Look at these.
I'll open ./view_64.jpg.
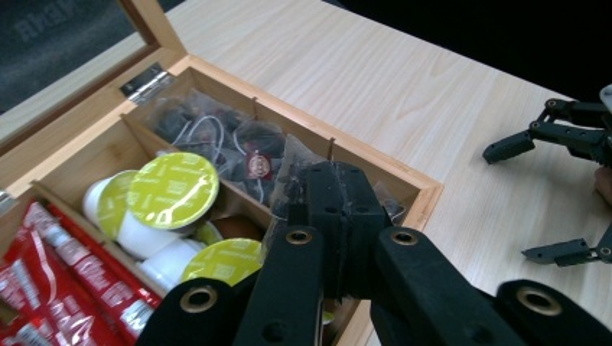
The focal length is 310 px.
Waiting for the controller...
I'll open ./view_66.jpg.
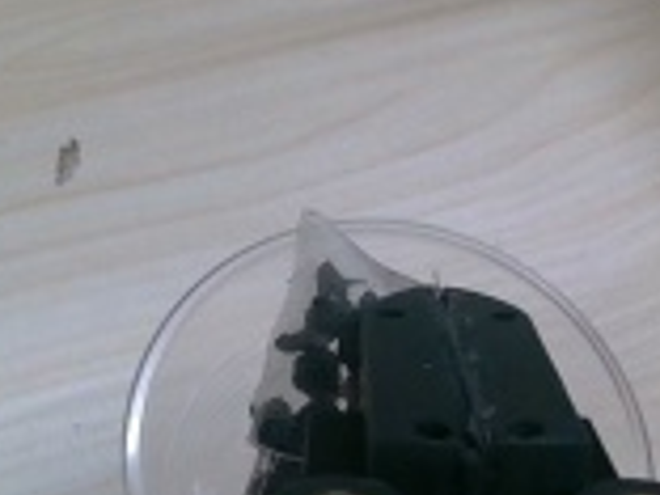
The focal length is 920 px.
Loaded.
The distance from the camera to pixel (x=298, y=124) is 27.4 cm.
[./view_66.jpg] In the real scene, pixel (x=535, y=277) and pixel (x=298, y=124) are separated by 8.2 cm, point to point.
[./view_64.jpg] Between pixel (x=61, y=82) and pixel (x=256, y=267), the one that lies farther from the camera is pixel (x=61, y=82).
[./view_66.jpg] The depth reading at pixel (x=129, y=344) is 22.9 cm.
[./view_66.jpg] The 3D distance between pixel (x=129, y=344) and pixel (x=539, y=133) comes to 13.7 cm.
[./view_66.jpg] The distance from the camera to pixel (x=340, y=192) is 26.1 cm.
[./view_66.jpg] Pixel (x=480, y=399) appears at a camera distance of 8.8 cm.
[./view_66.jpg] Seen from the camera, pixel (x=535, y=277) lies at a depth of 24.7 cm.
